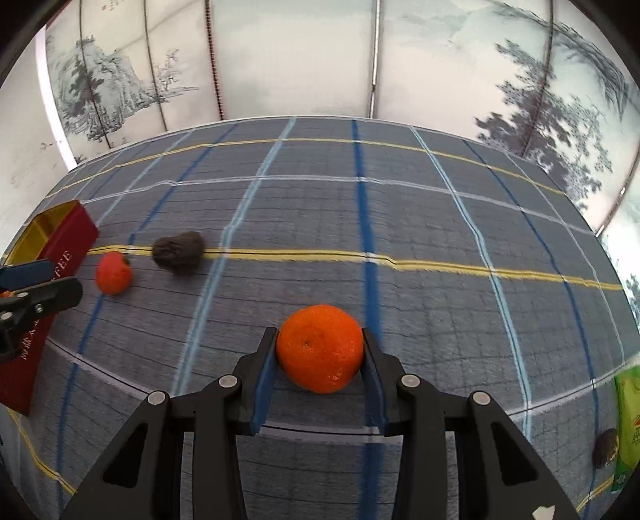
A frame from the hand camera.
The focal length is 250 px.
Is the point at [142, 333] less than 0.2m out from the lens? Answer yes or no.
Yes
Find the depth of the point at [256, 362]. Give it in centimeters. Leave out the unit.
8.5
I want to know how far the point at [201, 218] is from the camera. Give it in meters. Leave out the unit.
0.197
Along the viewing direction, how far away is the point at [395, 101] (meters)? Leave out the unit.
0.564
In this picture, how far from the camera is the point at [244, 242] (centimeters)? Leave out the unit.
17.7
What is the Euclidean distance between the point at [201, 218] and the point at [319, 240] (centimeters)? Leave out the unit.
10.9
